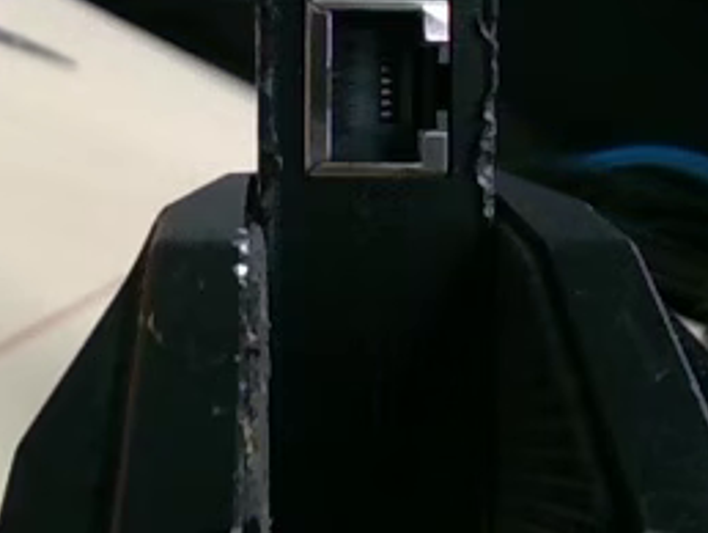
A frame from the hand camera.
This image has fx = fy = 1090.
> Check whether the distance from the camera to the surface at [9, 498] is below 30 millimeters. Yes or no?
no
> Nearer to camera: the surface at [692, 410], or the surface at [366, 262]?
the surface at [692, 410]
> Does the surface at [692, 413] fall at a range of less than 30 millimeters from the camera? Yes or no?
no
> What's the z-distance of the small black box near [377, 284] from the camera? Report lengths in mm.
around 89 millimeters
